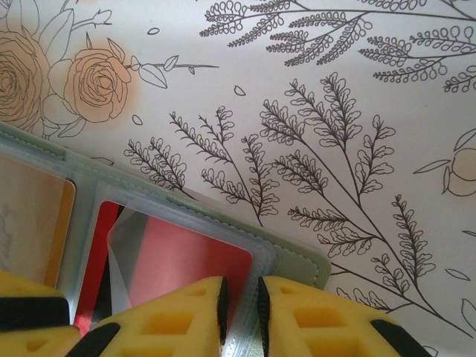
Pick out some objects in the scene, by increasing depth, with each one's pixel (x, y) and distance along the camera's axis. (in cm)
green card holder: [95, 181]; 10.2 cm
beige card: [36, 204]; 10.5 cm

